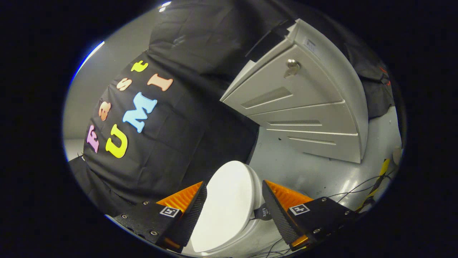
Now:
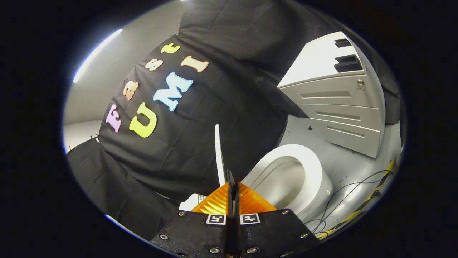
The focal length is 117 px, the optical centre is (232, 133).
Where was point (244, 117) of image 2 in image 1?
[209, 134]
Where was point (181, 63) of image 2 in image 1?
[148, 83]
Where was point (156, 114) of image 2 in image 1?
[126, 136]
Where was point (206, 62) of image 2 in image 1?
[171, 80]
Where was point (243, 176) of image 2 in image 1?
hidden
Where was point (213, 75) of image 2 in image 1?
[177, 93]
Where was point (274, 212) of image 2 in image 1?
on the gripper
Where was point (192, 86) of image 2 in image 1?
[156, 107]
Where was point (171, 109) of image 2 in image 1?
[138, 131]
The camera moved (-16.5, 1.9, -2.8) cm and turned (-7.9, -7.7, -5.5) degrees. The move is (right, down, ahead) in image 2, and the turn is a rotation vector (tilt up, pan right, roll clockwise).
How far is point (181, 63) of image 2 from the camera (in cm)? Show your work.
In image 1: (148, 83)
Lens distortion: too large to triangulate
Depth by eye ≈ 92.1 cm
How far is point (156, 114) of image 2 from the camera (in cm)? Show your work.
In image 1: (126, 136)
Lens distortion: too large to triangulate
Depth by eye ≈ 90.9 cm
